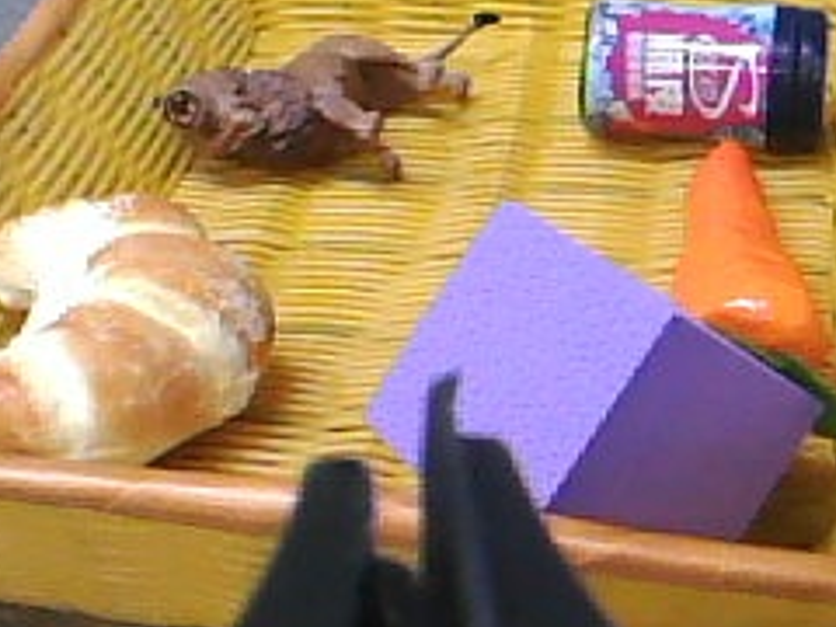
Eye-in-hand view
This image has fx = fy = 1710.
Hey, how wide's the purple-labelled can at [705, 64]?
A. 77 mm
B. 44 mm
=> B.
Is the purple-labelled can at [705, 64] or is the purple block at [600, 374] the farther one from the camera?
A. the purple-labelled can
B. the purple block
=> A.
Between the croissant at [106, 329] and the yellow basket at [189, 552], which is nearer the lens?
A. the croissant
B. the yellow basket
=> B.
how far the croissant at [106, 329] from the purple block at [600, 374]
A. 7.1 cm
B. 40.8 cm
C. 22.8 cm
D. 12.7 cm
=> D.
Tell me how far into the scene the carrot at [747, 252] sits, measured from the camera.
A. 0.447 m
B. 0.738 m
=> A.
